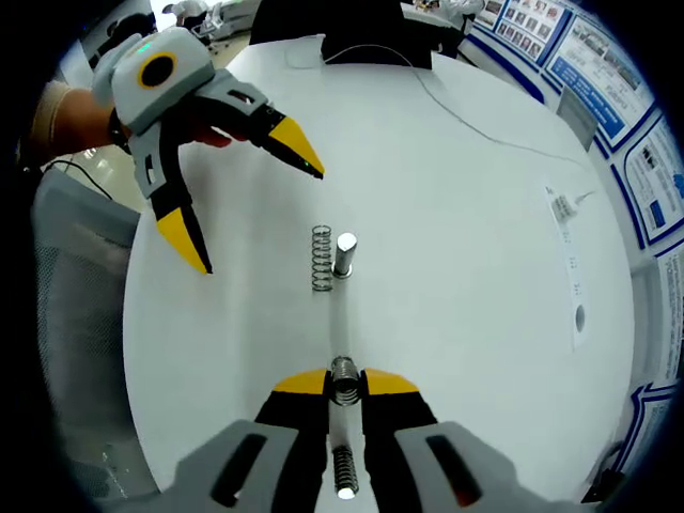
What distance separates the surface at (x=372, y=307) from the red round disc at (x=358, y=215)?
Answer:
not found
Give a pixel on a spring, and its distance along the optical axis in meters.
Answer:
(x=342, y=381), 0.105 metres
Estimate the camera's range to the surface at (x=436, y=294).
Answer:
0.184 metres
